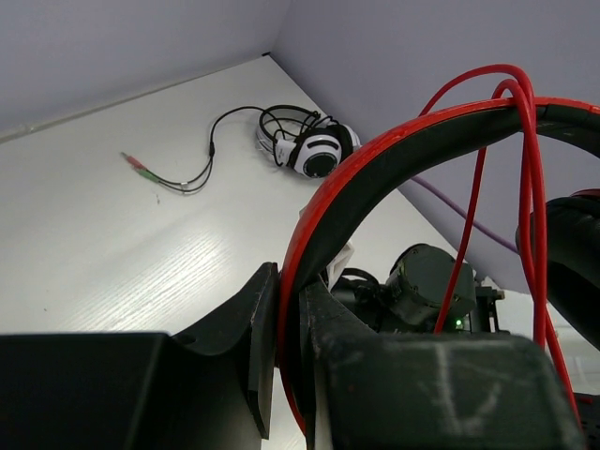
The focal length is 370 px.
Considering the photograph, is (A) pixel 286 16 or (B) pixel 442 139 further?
(A) pixel 286 16

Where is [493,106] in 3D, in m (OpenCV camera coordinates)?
(0.058, -0.038, 0.111)

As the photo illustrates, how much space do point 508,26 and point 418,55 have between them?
0.15 metres

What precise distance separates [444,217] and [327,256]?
2.509 feet

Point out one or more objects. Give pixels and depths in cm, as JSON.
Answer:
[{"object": "headband", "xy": [394, 150], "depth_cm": 11.0}]

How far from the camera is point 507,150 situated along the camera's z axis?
26.37 inches

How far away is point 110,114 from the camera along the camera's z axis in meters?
0.61

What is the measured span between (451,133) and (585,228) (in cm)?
6.5

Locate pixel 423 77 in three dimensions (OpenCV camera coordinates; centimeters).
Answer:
(23.0, -29.1, 69.5)

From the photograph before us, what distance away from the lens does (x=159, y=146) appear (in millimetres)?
625

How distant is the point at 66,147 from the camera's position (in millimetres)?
556

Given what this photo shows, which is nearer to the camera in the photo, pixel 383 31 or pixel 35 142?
pixel 35 142

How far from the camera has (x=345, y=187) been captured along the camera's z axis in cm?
11.1

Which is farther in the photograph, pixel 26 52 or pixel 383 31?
pixel 383 31

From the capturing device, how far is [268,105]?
30.87 inches

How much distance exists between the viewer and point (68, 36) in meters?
0.49

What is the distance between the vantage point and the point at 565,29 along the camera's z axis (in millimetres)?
534

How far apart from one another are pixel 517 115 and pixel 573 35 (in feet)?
1.93
